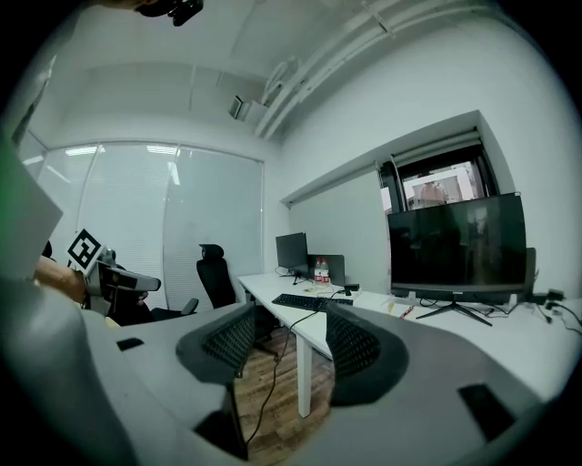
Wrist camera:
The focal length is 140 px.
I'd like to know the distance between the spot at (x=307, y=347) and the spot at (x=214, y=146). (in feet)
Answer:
about 7.0 ft
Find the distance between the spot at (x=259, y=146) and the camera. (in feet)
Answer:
about 6.0 ft
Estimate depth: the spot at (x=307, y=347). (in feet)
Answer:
about 1.6 ft
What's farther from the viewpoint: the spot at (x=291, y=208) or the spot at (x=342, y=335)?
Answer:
the spot at (x=291, y=208)
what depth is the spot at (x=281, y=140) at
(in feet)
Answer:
about 6.6 ft
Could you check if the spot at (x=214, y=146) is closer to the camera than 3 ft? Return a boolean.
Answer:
false
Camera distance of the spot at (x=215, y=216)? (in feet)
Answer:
about 4.7 ft
